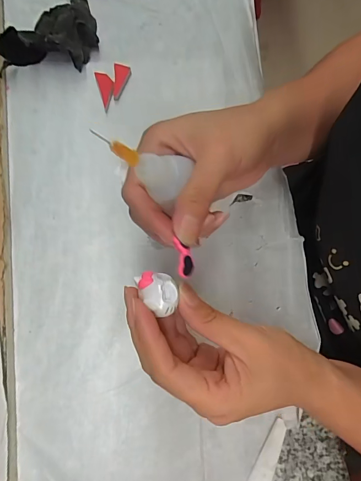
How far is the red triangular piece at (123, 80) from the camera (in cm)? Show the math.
Endpoints: (118, 63), (117, 101)
Physical span ≈ 3.5 cm
Span in pixels = √((118 - 117)² + (101 - 63)²) = 38 px
Focal length ≈ 340 px
Distance = focal length · physical span / span in pixels = 340 · 3.5 / 38 = 31.3 cm
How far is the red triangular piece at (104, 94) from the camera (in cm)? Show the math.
Endpoints: (94, 71), (107, 112)
Physical span ≈ 3.9 cm
Span in pixels = √((107 - 94)² + (112 - 71)²) = 43 px
Distance = focal length · physical span / span in pixels = 340 · 3.9 / 43 = 30.8 cm
